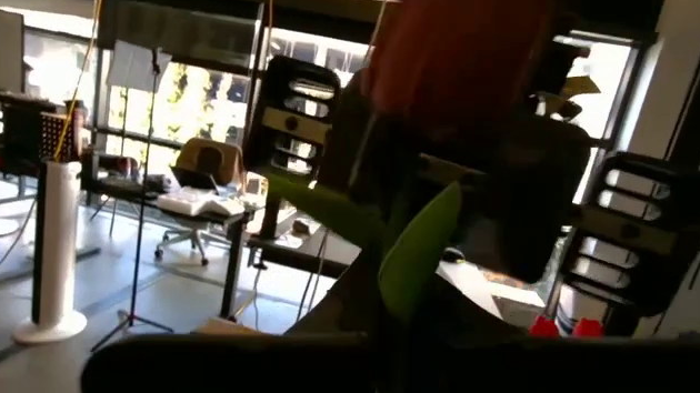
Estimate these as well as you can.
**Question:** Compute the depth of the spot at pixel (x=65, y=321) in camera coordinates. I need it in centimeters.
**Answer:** 189.7 cm

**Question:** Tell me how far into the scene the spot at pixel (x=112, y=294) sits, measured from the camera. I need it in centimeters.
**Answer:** 231.8 cm

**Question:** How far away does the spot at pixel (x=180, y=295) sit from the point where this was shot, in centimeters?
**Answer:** 249.1 cm

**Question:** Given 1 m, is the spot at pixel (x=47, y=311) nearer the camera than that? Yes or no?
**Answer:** no

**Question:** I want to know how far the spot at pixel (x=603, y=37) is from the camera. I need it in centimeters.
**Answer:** 290.3 cm

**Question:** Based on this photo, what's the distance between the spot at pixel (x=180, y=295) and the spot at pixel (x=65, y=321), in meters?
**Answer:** 0.683 m

